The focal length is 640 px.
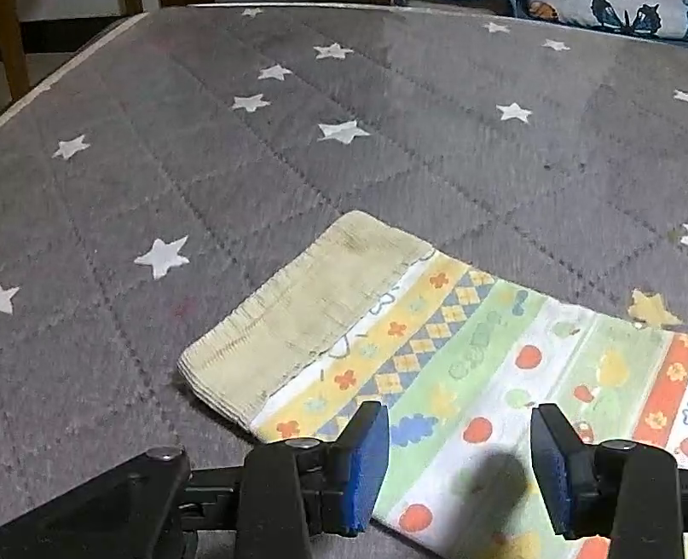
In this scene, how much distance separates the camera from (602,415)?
0.18 m

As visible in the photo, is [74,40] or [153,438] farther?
[74,40]

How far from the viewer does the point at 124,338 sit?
0.22 meters

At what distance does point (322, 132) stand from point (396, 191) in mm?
69

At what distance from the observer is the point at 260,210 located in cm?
28.0

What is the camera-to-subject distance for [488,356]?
0.20 m

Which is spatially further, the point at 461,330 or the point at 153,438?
the point at 461,330

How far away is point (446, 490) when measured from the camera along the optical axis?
6.62 inches

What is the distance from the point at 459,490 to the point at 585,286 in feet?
0.35

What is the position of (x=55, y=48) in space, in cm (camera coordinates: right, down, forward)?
(-124.2, -92.8, 233.3)

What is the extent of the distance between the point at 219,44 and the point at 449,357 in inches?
13.43

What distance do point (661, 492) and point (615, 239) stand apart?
19.8cm

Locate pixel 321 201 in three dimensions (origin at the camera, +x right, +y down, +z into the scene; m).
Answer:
(-0.010, -0.035, 0.284)

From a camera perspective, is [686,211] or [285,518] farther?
[686,211]

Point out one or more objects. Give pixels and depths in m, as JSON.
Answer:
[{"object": "beige ribbed cuff", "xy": [304, 320], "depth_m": 0.216}]

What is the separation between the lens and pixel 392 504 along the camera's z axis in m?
0.17

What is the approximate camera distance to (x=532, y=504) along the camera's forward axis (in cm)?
16.2

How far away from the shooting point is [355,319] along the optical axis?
0.22m
